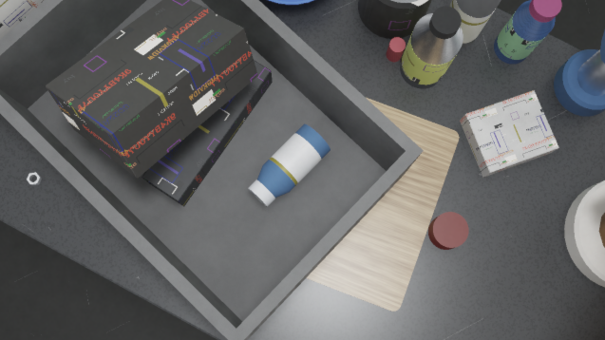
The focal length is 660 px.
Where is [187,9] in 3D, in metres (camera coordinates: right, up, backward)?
(-0.114, 0.158, -0.657)

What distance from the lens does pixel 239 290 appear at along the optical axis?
73.1 centimetres

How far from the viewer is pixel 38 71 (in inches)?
28.86

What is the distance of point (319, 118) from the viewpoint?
0.771m

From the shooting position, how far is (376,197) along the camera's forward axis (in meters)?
0.634

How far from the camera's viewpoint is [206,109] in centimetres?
64.0

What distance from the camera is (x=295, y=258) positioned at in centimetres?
73.8

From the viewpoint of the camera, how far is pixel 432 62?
701 mm

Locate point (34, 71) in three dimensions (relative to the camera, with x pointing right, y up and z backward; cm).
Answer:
(-29.2, 10.7, -72.7)

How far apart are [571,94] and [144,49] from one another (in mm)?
475

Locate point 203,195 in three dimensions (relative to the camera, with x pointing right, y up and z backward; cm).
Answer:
(-11.2, -2.9, -75.2)

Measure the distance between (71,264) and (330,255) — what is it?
112.7cm

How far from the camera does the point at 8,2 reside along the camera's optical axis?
658 mm

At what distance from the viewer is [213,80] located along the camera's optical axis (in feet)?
2.059

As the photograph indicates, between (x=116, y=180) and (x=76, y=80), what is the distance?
0.549 feet
